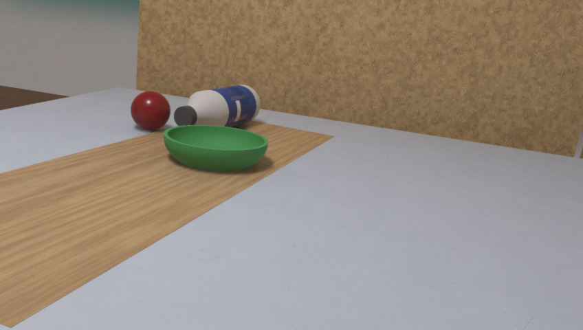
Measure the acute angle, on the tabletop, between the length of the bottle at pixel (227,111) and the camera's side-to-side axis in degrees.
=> Roughly 68 degrees
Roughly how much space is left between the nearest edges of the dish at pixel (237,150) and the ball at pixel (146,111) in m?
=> Roughly 0.08 metres
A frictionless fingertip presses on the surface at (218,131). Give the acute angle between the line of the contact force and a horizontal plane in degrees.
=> Roughly 9 degrees
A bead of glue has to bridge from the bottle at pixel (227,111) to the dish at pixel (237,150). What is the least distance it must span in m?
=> Roughly 0.03 metres
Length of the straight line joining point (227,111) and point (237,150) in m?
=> Roughly 0.20 metres
